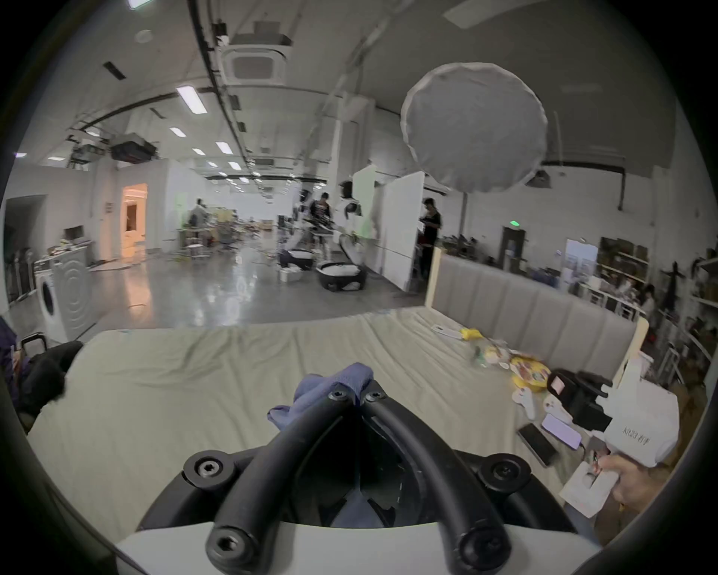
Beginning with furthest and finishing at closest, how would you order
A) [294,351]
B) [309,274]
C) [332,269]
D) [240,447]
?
1. [309,274]
2. [332,269]
3. [294,351]
4. [240,447]

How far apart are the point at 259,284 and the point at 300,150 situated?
5.71m

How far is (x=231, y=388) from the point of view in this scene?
51.7 centimetres

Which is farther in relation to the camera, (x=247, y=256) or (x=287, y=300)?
(x=247, y=256)

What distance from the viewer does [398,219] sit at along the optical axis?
3.21 metres

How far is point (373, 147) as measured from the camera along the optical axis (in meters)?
5.70

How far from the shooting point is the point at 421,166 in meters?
1.14

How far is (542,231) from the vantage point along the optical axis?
543.2 cm

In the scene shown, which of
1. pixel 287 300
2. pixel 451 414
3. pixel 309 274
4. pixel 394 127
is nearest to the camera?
pixel 451 414

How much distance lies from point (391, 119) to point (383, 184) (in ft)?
13.35

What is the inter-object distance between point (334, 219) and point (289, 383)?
8.628ft

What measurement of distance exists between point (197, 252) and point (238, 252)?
50.01 inches

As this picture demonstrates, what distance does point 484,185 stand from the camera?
1.06 meters

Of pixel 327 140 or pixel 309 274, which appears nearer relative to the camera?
pixel 309 274

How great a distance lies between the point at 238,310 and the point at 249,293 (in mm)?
597

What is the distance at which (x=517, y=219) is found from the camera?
20.506 ft

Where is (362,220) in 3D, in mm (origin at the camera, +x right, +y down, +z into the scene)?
(69, -1282, 3888)

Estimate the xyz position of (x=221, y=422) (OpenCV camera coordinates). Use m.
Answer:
(-0.347, 0.338, 0.393)

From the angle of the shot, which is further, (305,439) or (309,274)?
(309,274)

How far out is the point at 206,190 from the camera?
5.44 metres

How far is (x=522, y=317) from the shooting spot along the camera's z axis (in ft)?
2.44

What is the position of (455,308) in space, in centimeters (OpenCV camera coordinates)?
(53.9, 11.2, 111.7)

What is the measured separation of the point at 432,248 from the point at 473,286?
3.28 meters
